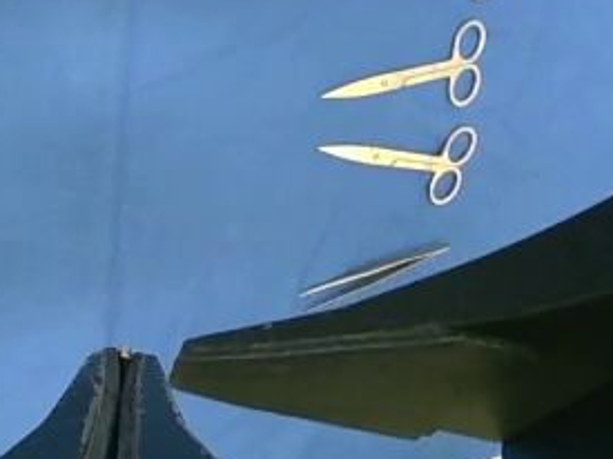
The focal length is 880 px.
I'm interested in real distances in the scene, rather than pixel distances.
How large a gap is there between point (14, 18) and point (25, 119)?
1.70 inches

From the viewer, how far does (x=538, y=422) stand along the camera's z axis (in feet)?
0.643

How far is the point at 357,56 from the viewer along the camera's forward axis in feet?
1.652

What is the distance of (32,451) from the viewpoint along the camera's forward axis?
0.093 metres

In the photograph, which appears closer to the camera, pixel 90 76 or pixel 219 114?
pixel 90 76

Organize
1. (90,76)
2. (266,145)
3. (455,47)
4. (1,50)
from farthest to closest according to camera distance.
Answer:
(455,47)
(266,145)
(90,76)
(1,50)

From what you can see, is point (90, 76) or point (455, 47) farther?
point (455, 47)

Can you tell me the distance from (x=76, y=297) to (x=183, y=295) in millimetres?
68

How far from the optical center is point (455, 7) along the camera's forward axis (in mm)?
548

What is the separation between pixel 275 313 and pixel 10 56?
0.759 feet

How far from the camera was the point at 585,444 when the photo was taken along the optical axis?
7.02 inches

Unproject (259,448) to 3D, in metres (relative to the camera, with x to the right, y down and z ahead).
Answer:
(-0.030, 0.139, 0.551)

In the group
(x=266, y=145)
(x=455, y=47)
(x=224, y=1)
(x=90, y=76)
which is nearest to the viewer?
(x=90, y=76)

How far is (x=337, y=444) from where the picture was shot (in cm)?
60.6

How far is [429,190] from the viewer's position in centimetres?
58.6

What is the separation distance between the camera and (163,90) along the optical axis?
16.45 inches

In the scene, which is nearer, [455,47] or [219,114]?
[219,114]

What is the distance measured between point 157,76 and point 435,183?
0.238 m

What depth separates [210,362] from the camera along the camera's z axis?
0.590ft

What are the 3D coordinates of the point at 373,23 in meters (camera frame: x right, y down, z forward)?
(0.035, -0.114, 0.504)

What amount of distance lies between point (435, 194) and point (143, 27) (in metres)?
0.260

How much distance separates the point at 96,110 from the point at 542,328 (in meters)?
0.281

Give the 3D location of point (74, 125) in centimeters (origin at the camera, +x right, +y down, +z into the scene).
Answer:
(-10.5, -4.7, 38.9)
